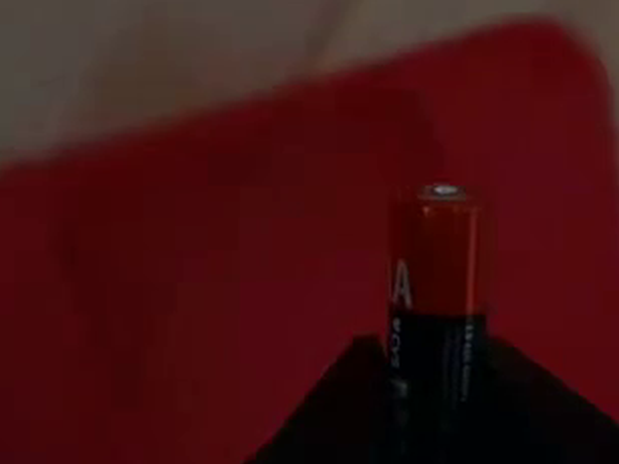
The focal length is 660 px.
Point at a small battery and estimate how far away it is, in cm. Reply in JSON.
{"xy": [438, 301], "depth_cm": 8.5}
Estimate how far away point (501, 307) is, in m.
0.206
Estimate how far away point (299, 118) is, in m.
0.172
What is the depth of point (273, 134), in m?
0.171
